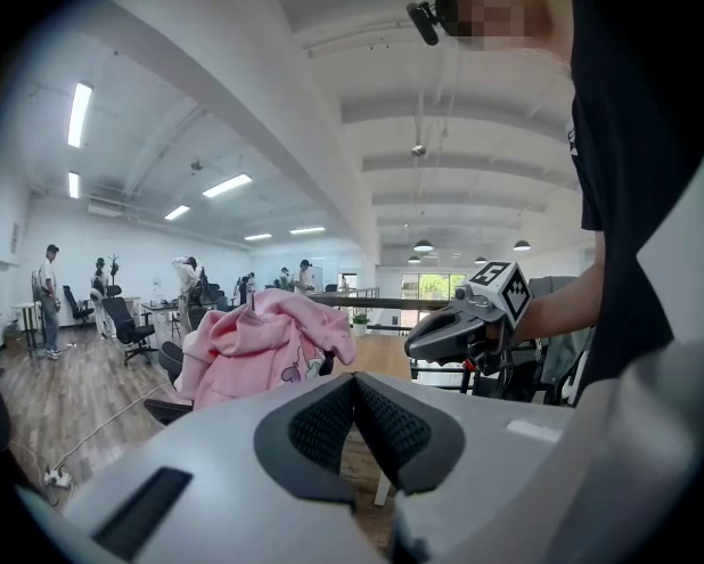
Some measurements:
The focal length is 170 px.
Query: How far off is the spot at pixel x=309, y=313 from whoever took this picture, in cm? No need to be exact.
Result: Maybe 24cm.
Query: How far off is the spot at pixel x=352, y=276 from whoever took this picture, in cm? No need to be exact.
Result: Maybe 543cm.
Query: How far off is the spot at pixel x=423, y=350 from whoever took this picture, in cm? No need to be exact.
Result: Maybe 18cm.
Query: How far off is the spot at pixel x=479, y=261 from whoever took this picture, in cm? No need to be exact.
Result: Maybe 508cm.
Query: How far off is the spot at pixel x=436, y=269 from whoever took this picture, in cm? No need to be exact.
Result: Maybe 536cm.
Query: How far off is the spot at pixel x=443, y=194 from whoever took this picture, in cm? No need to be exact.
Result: Maybe 383cm.
